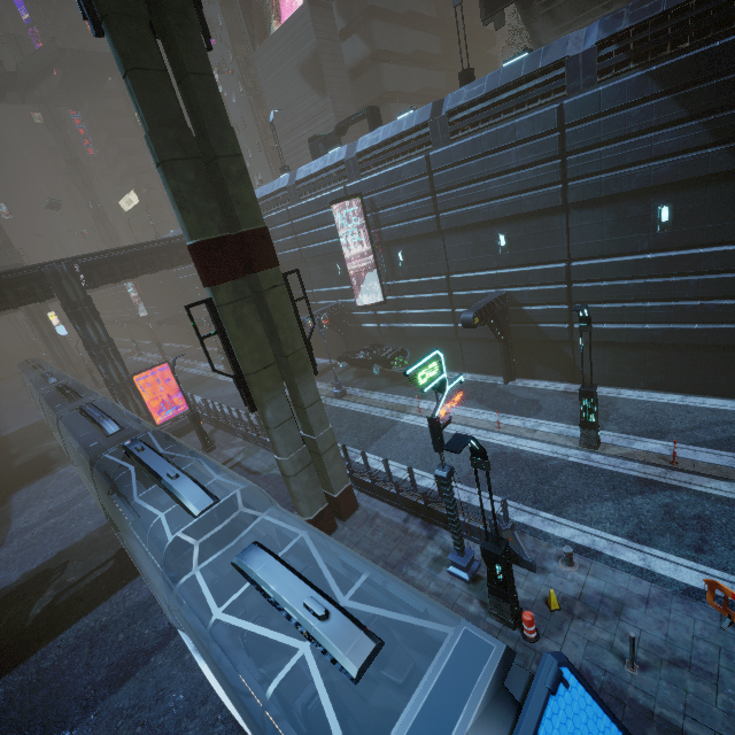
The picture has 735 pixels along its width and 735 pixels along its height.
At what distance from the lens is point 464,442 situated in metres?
6.60

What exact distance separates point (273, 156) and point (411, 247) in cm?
3292

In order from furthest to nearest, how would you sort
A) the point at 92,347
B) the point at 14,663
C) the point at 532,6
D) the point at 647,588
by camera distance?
the point at 92,347, the point at 532,6, the point at 14,663, the point at 647,588

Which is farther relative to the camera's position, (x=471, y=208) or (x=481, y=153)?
(x=471, y=208)

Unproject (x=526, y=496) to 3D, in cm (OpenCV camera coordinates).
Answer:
(536, 435, 1238)

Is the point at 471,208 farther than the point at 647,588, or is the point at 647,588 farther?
the point at 471,208

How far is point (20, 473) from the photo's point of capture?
27.6m

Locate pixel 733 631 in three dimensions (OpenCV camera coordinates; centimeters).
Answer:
(772, 556, 775)

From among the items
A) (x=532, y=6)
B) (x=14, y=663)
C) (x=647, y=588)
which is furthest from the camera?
(x=532, y=6)

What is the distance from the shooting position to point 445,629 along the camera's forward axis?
16.5 feet

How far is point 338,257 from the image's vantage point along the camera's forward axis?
25.2m

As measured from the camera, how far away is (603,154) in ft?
44.5

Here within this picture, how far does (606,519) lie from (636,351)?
8428mm

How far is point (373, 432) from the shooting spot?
60.8ft

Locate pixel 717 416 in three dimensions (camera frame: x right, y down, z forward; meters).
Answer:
(12.98, 1.81, 13.64)

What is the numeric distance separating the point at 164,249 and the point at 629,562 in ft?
102

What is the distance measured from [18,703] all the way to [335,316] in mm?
22099

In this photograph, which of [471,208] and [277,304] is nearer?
[277,304]

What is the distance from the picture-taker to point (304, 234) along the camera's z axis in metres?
26.1

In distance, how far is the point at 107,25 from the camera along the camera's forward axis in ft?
24.8

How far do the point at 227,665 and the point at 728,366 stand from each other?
1857cm

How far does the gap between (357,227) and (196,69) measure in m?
14.5

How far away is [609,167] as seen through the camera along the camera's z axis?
44.6 feet
